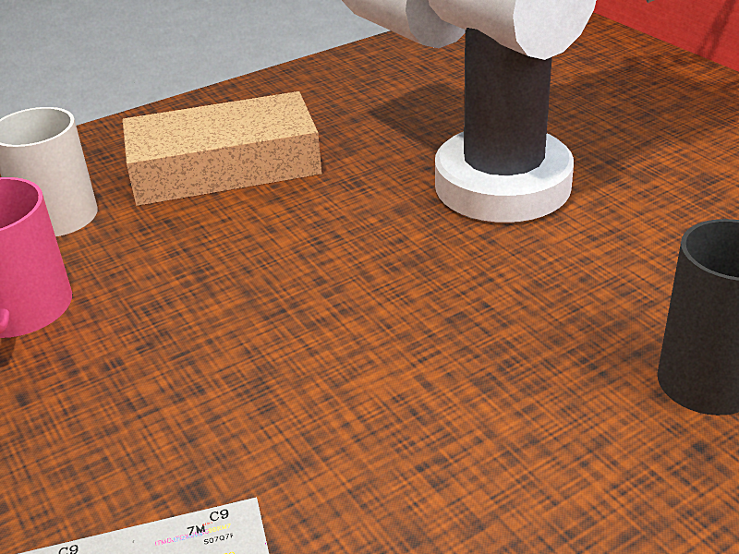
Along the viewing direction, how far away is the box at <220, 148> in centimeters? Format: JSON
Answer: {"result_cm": 85.5}
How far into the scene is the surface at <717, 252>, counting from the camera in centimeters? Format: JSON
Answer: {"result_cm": 62.1}
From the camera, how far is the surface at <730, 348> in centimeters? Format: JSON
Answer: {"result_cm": 58.8}
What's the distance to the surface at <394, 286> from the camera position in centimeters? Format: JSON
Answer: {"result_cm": 75.2}
